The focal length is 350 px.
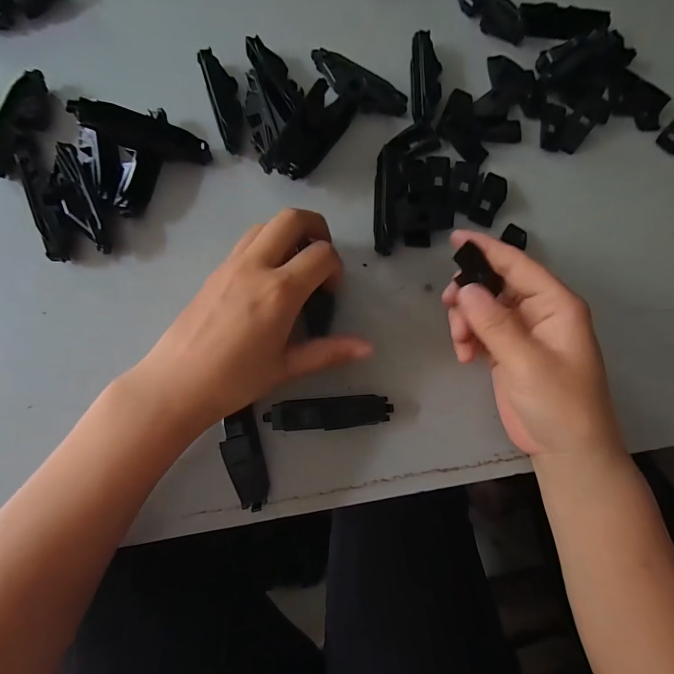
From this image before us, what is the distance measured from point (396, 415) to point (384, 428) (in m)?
0.012

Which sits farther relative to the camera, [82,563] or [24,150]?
[24,150]

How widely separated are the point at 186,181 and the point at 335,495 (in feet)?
0.795

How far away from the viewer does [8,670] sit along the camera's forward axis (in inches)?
5.79

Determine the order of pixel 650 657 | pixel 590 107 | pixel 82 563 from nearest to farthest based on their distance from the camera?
1. pixel 82 563
2. pixel 650 657
3. pixel 590 107

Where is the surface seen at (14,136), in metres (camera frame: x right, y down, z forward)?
(-0.219, -0.136, 0.239)

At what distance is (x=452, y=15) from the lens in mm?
295

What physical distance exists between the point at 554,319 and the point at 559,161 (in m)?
0.169

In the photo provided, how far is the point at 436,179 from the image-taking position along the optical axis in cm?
26.4

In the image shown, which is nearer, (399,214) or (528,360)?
(528,360)

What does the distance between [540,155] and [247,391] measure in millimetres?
282

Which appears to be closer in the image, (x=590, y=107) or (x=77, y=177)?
(x=77, y=177)

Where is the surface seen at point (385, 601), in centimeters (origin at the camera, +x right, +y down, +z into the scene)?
(4.5, 24.6, 32.9)

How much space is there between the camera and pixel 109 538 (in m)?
0.178

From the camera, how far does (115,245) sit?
239mm

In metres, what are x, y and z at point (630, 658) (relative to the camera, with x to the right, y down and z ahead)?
(0.167, 0.183, 0.200)

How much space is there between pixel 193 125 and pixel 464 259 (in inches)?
8.56

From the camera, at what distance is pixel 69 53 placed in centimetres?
26.6

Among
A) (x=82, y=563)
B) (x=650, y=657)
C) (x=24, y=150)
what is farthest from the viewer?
(x=24, y=150)

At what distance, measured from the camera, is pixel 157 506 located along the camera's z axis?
9.30 inches

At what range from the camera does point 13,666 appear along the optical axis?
148 millimetres

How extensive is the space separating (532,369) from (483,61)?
0.862 feet

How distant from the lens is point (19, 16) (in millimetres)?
260
